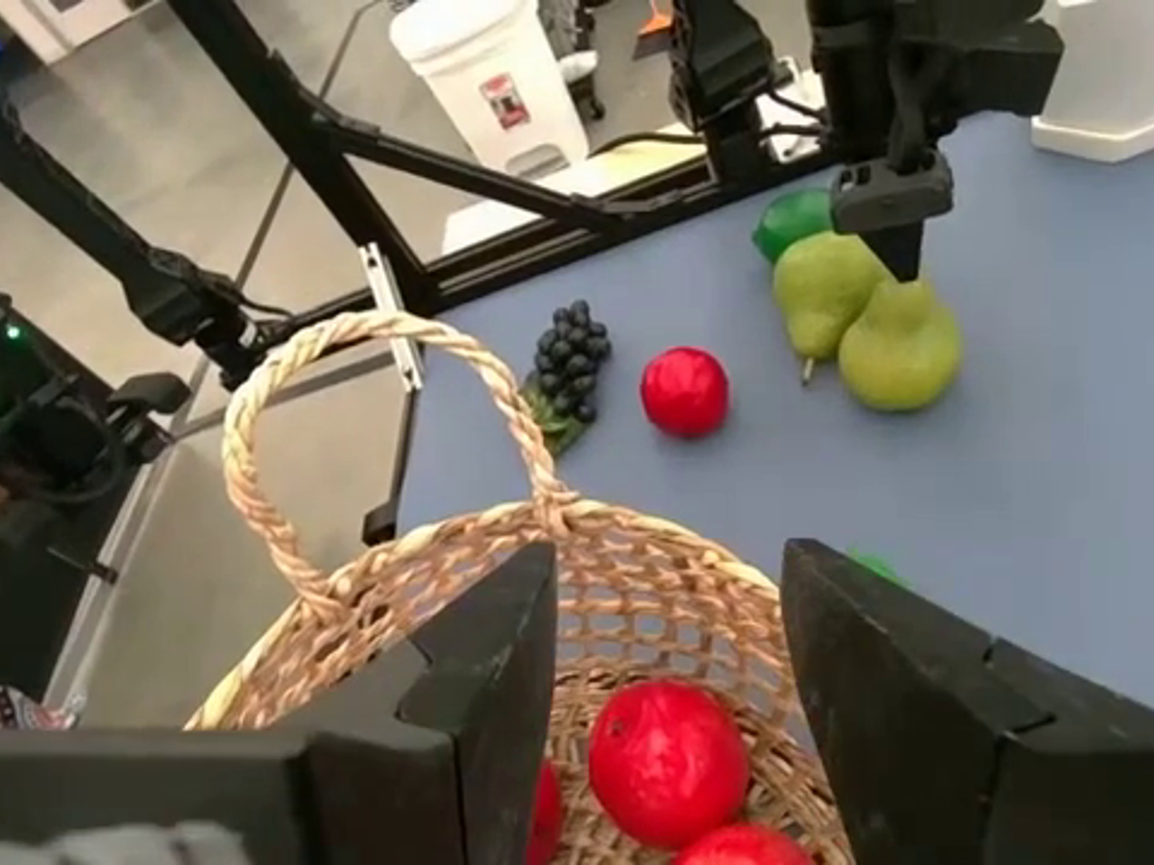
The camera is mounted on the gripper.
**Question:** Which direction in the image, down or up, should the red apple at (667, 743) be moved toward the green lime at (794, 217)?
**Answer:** up

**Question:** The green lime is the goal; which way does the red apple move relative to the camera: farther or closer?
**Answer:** farther

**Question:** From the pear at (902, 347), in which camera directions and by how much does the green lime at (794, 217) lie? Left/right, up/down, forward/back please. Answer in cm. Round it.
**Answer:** left: 4 cm; up: 12 cm; forward: 12 cm

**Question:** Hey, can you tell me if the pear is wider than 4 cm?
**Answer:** yes

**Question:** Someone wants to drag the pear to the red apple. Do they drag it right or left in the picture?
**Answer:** left

